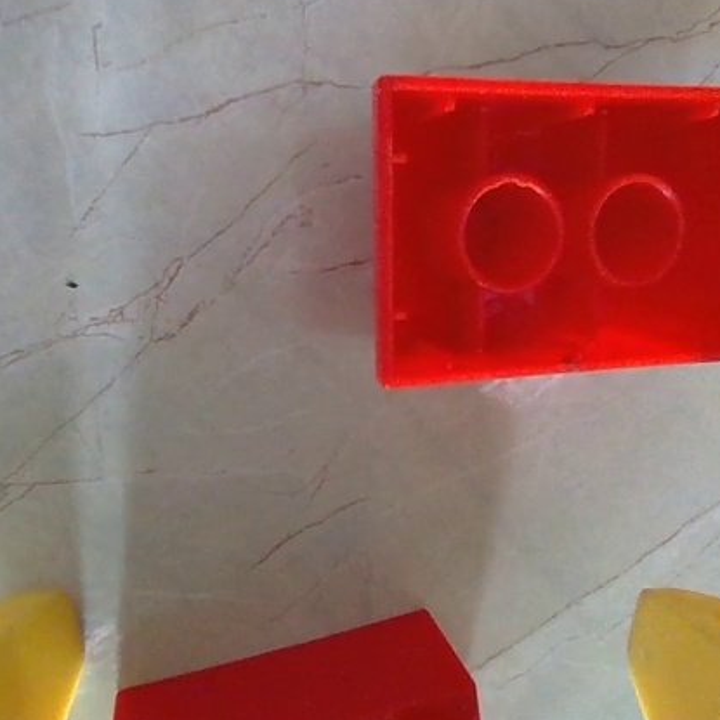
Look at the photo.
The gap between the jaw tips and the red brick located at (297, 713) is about 1.3 centimetres.
